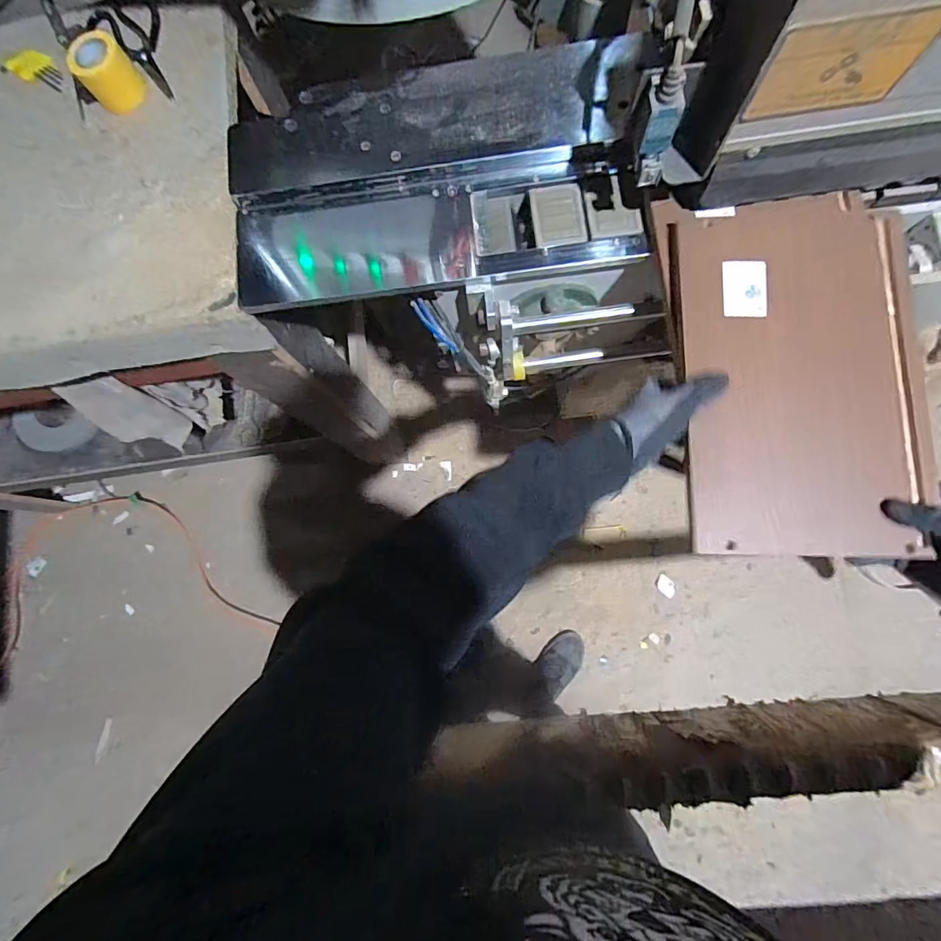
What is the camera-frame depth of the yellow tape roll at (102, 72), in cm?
59.2
